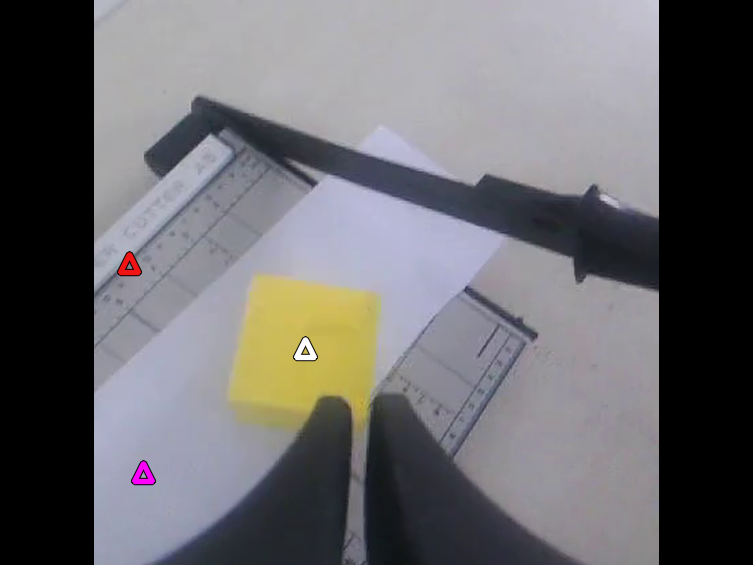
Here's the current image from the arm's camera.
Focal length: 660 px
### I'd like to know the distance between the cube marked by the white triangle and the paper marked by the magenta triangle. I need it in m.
~0.100 meters

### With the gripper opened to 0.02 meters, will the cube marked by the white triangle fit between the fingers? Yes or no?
No

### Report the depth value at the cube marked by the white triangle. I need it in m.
Depth: 0.294 meters.

